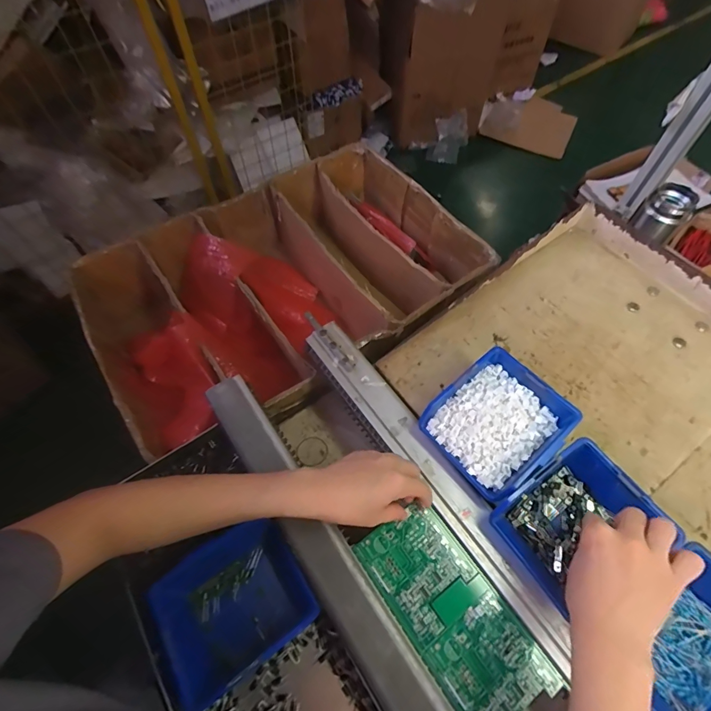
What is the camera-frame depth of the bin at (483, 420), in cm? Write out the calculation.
Opposite edges: (454, 467), (545, 383)
Physical span across the view ≈ 14.0 cm
Span in pixels = √((545 - 454)² + (467 - 383)²) = 124 px
Focal length ≈ 400 px
Distance from the camera = focal length · physical span / span in pixels = 400 · 14.0 / 124 = 45.2 cm
